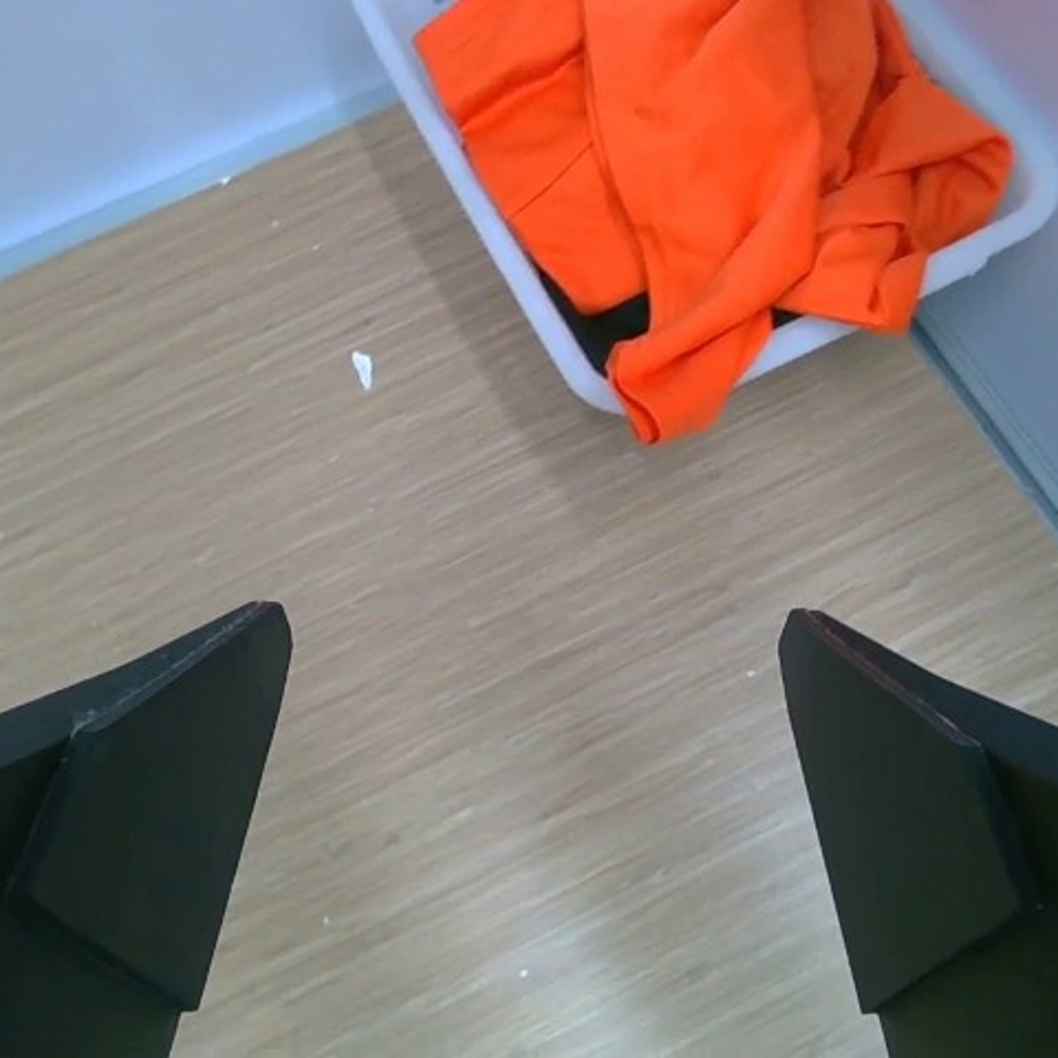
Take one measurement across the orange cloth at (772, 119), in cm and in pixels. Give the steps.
Physical size ~ 23.0 cm
Edge pixels: (522, 244), (909, 51)
Size in the image = sqrt((909 - 522)**2 + (244 - 51)**2) = 432 px
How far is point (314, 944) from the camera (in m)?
0.42
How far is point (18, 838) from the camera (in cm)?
7.5
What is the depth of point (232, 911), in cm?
43.2
